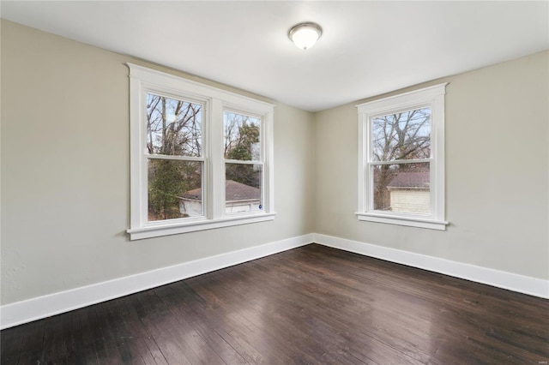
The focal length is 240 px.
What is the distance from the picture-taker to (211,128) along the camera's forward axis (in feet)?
10.7

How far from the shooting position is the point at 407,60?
2684 mm

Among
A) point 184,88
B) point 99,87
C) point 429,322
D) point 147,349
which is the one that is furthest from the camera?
point 184,88

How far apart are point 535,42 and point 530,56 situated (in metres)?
0.28

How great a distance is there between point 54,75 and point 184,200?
1.73 m

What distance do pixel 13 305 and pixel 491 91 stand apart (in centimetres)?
518

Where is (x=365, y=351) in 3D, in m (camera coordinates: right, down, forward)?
(0.65, 1.20, 1.73)

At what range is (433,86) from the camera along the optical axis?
3193 millimetres

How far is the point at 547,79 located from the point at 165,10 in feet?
12.1

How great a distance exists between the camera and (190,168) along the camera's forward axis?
3.17 meters

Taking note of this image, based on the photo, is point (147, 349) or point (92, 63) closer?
point (147, 349)

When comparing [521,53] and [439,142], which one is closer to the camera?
[521,53]

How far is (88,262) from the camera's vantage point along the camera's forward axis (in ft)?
7.84

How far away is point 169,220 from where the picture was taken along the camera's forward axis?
300cm

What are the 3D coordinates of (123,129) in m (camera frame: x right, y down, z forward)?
(-1.62, -0.56, 2.60)

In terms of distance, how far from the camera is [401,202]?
3.62 m

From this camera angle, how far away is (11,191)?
6.70 ft

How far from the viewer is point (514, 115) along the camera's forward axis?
2.65m

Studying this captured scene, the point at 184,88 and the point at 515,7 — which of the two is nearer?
the point at 515,7

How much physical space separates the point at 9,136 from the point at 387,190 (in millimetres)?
4382

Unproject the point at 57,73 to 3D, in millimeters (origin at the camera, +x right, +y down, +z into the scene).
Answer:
(-1997, -1009, 2244)

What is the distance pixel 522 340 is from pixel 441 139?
7.29 feet

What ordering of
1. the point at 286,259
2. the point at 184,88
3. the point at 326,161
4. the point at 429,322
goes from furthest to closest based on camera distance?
the point at 326,161 → the point at 286,259 → the point at 184,88 → the point at 429,322
